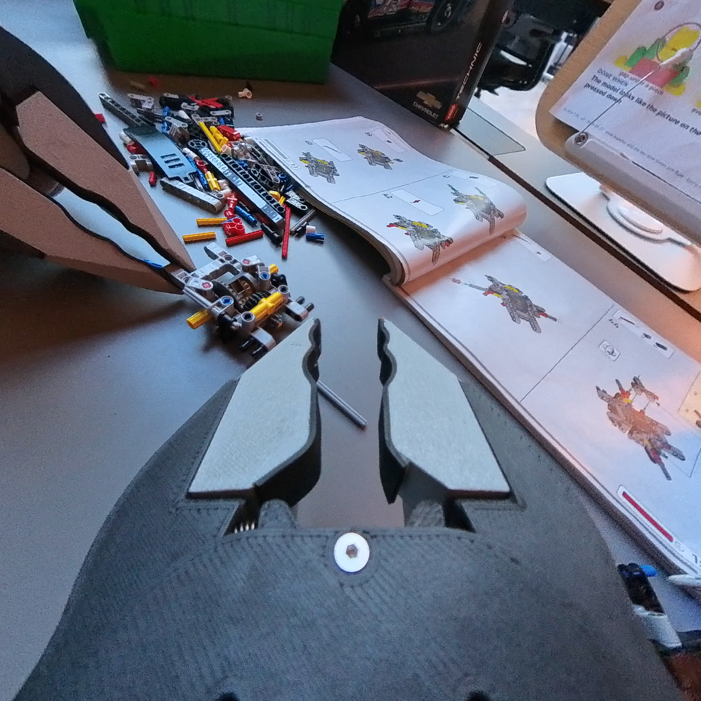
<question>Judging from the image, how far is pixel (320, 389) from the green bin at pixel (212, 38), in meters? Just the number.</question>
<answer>0.448</answer>
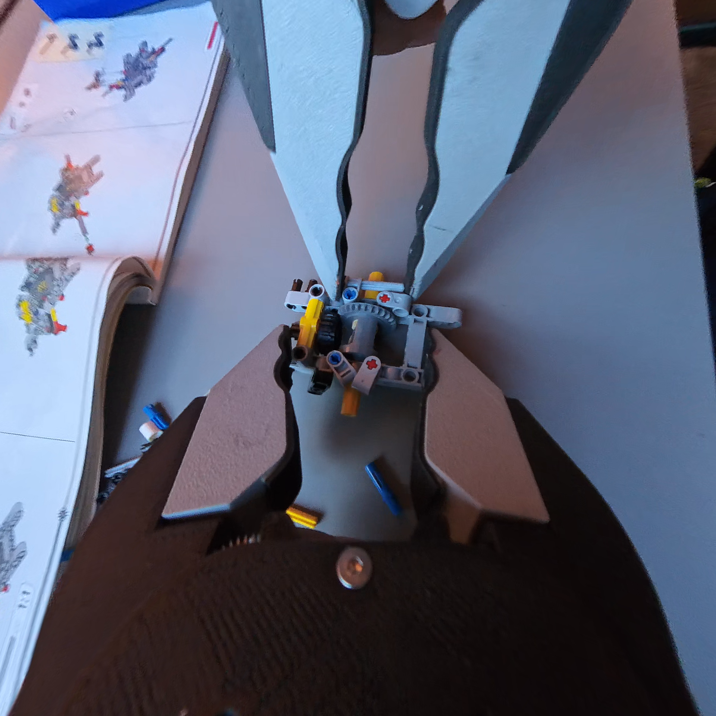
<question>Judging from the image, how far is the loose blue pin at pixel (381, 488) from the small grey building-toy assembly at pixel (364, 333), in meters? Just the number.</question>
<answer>0.069</answer>
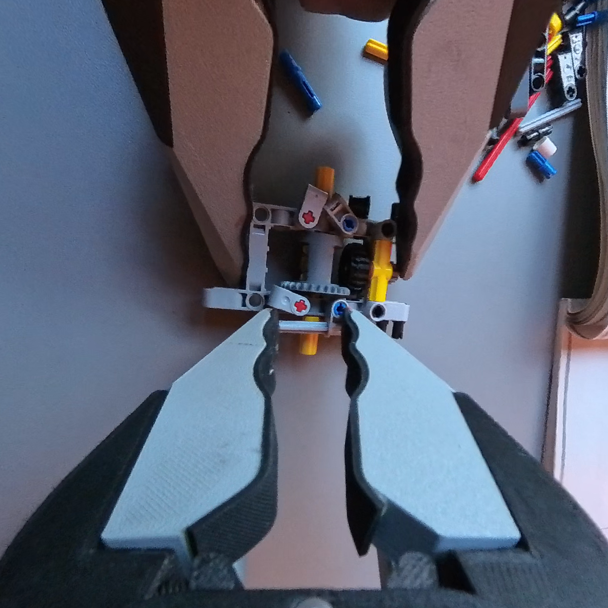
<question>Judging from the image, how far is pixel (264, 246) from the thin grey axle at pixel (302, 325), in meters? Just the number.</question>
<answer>0.034</answer>
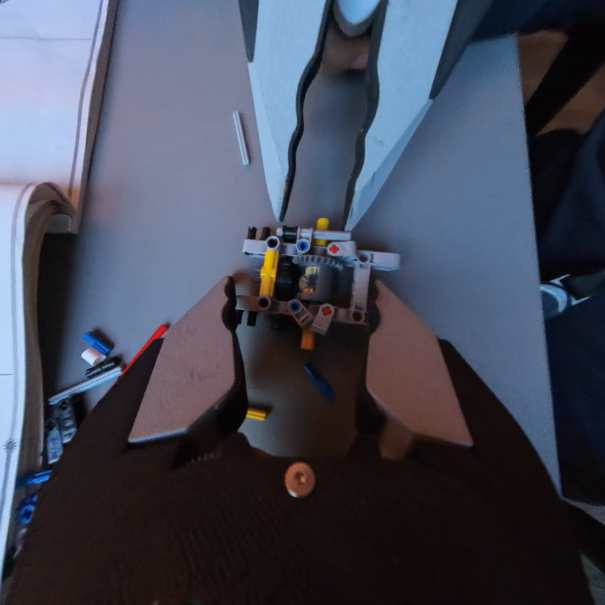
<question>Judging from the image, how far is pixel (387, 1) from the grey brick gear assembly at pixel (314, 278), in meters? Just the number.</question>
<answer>0.107</answer>
